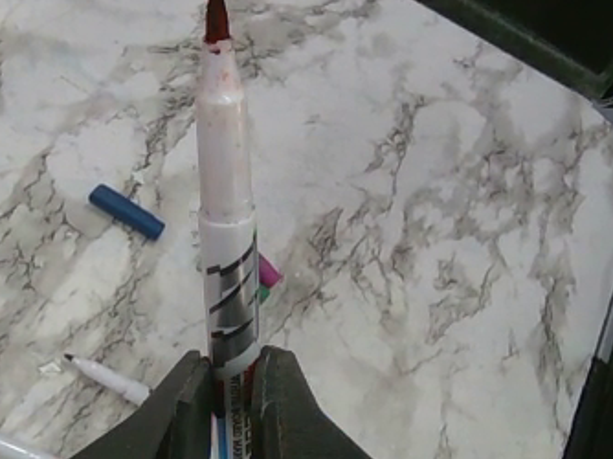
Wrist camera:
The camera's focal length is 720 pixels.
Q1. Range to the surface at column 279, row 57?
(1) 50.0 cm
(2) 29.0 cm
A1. 1

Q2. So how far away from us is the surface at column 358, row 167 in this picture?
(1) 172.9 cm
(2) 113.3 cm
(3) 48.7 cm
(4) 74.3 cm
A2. 3

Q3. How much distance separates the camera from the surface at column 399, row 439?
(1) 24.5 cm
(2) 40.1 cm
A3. 2

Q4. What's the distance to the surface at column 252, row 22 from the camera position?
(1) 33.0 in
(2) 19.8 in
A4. 2

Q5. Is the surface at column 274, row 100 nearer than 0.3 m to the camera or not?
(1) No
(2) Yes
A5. 1

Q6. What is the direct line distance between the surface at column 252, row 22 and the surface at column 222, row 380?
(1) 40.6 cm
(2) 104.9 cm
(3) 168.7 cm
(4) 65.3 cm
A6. 1

